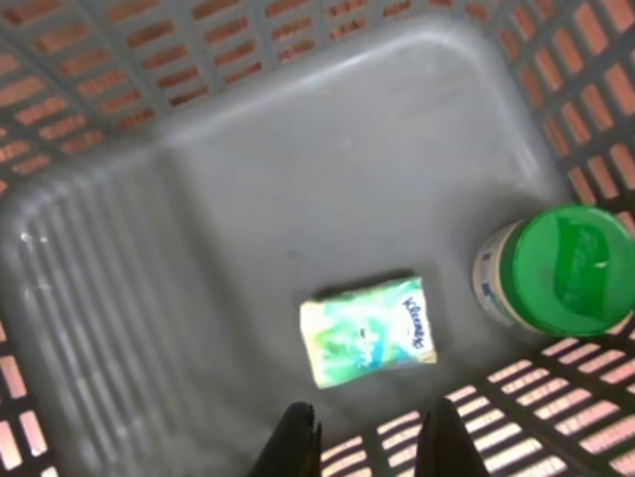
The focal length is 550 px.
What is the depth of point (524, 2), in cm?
31.4
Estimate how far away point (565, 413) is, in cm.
24.0
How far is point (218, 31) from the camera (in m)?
0.289
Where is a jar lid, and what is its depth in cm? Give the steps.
Position in the image: (571, 267)
Edges: (572, 206), (572, 334)
Size in the image = 334 − 206 = 128 px
Actual size ≈ 6.4 cm
Distance from the camera = focal length × actual size / size in the image = 550 × 6.4 / 128 = 27.5 cm
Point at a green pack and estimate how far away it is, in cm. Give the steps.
Position in the image: (364, 329)
Edges: (305, 346), (427, 319)
Size in the image = √((427 − 305)² + (346 − 319)²) = 125 px
Actual size ≈ 7.4 cm
Distance from the camera = focal length × actual size / size in the image = 550 × 7.4 / 125 = 32.6 cm
